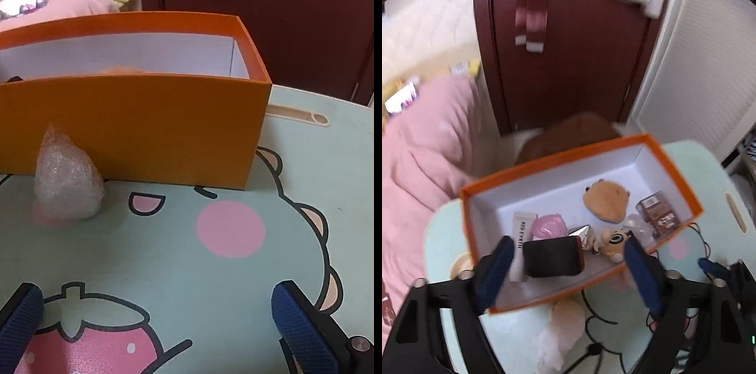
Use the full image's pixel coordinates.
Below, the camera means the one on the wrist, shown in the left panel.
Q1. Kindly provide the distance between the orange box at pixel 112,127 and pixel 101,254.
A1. 62mm

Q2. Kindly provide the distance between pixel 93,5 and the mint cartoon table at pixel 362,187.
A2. 731mm

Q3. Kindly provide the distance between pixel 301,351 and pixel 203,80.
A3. 110mm

